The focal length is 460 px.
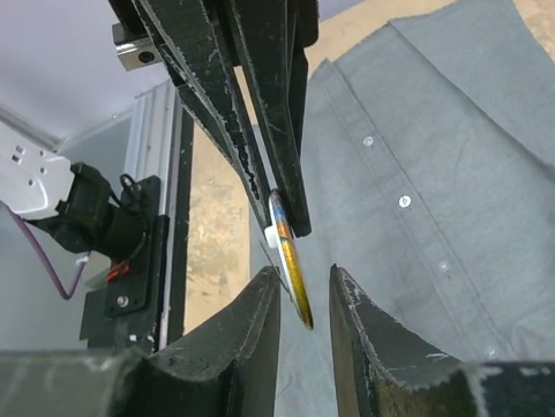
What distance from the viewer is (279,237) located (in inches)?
4.92

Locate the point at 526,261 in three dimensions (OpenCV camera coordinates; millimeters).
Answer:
(204, 43, 355)

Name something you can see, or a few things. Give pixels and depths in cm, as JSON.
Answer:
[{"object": "brooch", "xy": [292, 251], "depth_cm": 12.4}]

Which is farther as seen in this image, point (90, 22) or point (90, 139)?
point (90, 139)

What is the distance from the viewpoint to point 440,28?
522mm

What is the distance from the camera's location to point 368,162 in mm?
490

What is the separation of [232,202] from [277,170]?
0.442 m

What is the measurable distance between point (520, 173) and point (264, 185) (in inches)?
13.37

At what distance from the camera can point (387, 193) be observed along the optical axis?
46.0cm

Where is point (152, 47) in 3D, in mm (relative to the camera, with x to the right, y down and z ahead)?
(-48, -61, 179)

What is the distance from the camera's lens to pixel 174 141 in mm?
699

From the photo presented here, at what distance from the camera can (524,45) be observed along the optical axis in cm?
45.3

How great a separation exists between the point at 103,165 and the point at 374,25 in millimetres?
478

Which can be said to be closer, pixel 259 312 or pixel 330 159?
pixel 259 312

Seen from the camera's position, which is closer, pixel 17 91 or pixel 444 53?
pixel 444 53

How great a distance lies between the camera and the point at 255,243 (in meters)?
0.520

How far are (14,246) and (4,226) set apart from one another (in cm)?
7.0

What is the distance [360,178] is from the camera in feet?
1.593
